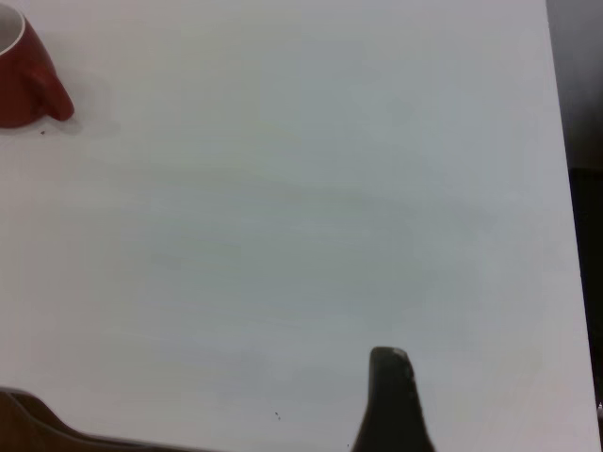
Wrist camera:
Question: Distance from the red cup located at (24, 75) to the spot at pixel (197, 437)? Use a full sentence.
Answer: The spot at pixel (197, 437) and the red cup located at (24, 75) sit about 34.0 cm from each other.

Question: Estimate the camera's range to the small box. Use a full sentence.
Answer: I don't see the small box anywhere in the frame.

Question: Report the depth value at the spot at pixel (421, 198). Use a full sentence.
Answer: As far as I can tell, the spot at pixel (421, 198) is 54.6 cm from the camera.

